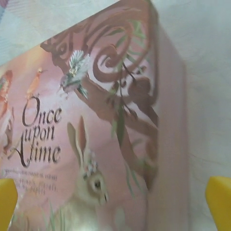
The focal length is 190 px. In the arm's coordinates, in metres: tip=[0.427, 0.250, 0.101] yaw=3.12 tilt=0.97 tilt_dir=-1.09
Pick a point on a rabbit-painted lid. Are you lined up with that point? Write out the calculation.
Rabbit-painted lid: at (86, 135)
Spot straight below the gripper: (114, 187)
Offset right in the image: about -0.020 m
Offset up in the image: about 0.031 m
Image right, in the arm's axes = (cos(yaw), sin(yaw)) = (cos(3.12), sin(3.12)) = (-1.000, 0.022)
Image up, in the arm's axes = (-sin(yaw), cos(yaw)) = (-0.022, -1.000)
Move = offset right * image right + offset up * image up = -0.020 * (-1.000, 0.022) + 0.031 * (-0.022, -1.000) = (0.019, -0.031) m
New position = tip + move = (0.427, 0.250) + (0.019, -0.031) = (0.446, 0.219) m
Distance to move = sqrt(0.019^2 + (-0.031)^2) = 0.036 m
Lined up (within 0.02 m)? 0.036 >= 0.02, so no
